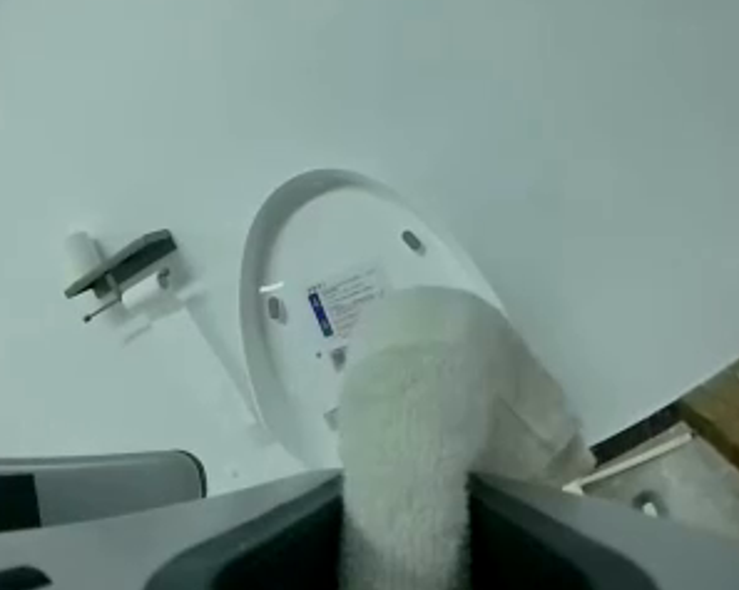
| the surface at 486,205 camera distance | 76 cm. |
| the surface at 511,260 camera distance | 79 cm. |
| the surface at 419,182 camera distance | 75 cm. |
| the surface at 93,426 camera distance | 100 cm. |
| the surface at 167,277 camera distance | 78 cm. |
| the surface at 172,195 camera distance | 79 cm. |
